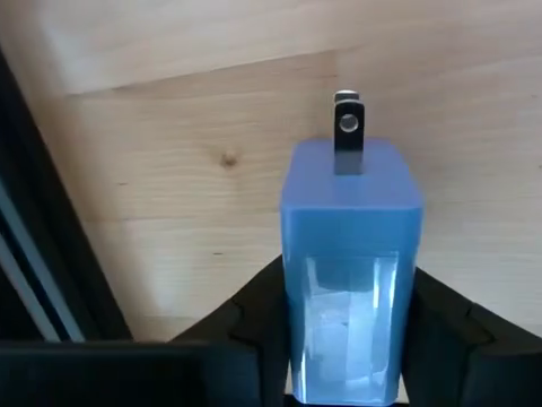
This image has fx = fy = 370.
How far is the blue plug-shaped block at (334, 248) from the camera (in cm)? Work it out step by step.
Real span ~ 2.7 cm
Edge pixels: (282, 248), (417, 248)
Span in the image = 417 - 282 = 135 px
Distance from the camera = focal length * real span / span in the image = 370 * 2.7 / 135 = 7.4 cm
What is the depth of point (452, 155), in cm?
10.7
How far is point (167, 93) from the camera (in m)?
0.116
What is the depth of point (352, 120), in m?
0.088
